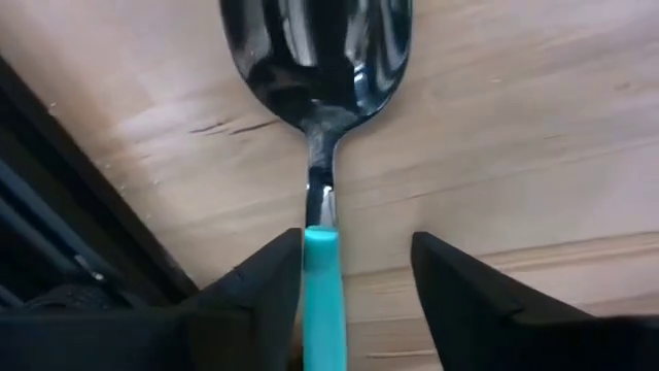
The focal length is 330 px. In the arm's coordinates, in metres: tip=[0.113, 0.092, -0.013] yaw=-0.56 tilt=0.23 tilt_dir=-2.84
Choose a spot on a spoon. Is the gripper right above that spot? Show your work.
Spoon: pixel (321, 51)
Where the gripper would land: (367, 208)
Gap right in the image: about -0.013 m
Gap up in the image: about 0.059 m
Image right, in the arm's axes = (cos(yaw), sin(yaw)) = (cos(-0.56), sin(-0.56)) = (0.847, -0.531)
Image up, in the arm's axes = (-sin(yaw), cos(yaw)) = (0.531, 0.847)
Move = gap right * image right + gap up * image up = -0.013 * (0.847, -0.531) + 0.059 * (0.531, 0.847) = (0.020, 0.057) m
Target = tip + move = (0.113, 0.092) + (0.020, 0.057) = (0.133, 0.149) m
Length of the move = sqrt(0.020^2 + 0.057^2) = 0.060 m
Lined up (within 0.02 m)? 0.060 >= 0.02, so no
